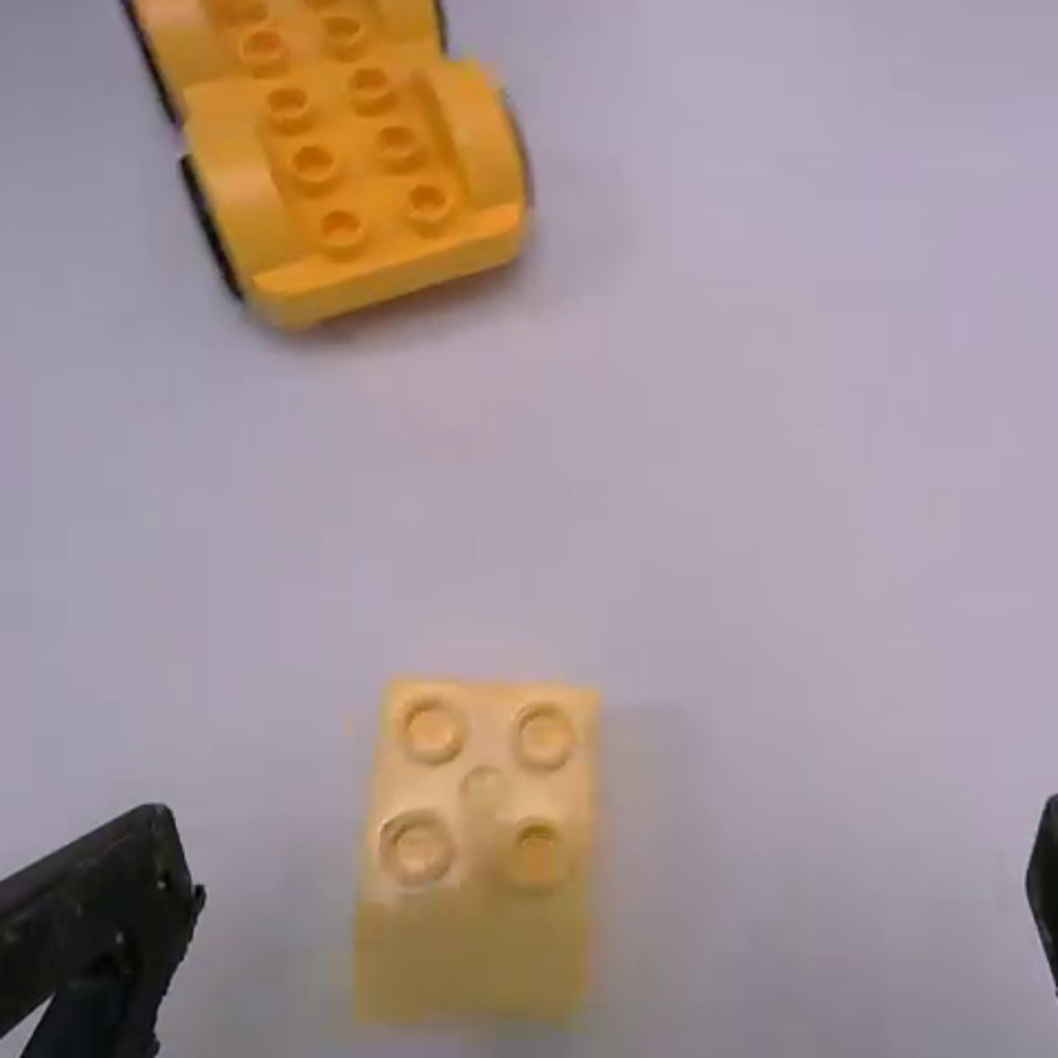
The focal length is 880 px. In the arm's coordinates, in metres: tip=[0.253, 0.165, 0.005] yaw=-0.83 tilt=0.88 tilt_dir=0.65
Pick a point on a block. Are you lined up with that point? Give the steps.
Block: at (476, 845)
Spot straight below the gripper: (593, 869)
Error right in the image ≈ -0.016 m
Error up in the image ≈ 0.002 m
Image right, in the arm's axes = (cos(yaw), sin(yaw)) = (cos(-0.83), sin(-0.83)) = (0.675, -0.738)
Image up, in the arm's axes = (-sin(yaw), cos(yaw)) = (0.738, 0.675)
Move = error right × image right + error up × image up = -0.016 × (0.675, -0.738) + 0.002 × (0.738, 0.675) = (-0.009, 0.013) m
Goal = tip + move = (0.253, 0.165) + (-0.009, 0.013) = (0.244, 0.178) m
Length of the move = √((-0.009)² + 0.013²) = 0.016 m
Lined up (within 0.02 m)? 0.016 < 0.02, so yes
